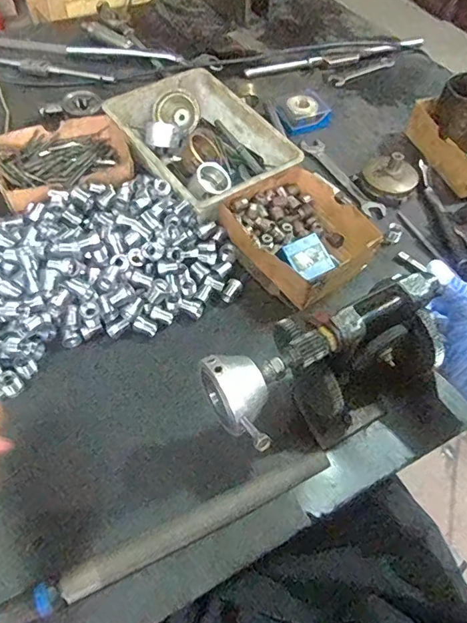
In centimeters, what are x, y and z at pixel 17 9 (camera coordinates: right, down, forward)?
(-97.2, -135.5, 197.5)

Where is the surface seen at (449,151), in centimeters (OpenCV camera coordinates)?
(30.6, -22.8, 66.7)

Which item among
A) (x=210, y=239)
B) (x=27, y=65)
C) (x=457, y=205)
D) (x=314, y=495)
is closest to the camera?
(x=314, y=495)

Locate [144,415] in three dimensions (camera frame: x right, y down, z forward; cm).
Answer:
(-9.1, 10.4, 47.7)

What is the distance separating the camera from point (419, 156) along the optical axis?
0.732m

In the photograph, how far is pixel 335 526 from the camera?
522 mm

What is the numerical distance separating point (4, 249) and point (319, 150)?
476 mm

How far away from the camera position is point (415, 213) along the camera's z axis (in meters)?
0.647

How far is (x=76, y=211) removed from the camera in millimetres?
559

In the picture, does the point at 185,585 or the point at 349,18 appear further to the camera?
the point at 349,18

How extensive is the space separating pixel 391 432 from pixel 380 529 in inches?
4.60

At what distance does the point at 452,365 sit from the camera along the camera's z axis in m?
0.461

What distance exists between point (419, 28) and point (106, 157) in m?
2.363

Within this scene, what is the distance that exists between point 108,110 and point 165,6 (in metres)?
0.429

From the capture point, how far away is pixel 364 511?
1.736 feet

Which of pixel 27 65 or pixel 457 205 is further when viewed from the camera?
pixel 27 65

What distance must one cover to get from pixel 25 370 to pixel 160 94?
1.454 ft

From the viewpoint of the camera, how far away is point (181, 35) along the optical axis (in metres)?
0.879

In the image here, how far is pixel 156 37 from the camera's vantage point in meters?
0.887

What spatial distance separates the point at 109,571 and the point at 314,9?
106.6 centimetres

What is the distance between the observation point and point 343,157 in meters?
0.711

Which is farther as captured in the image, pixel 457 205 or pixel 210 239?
pixel 457 205

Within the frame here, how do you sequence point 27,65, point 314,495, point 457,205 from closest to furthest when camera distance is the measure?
point 314,495 → point 457,205 → point 27,65
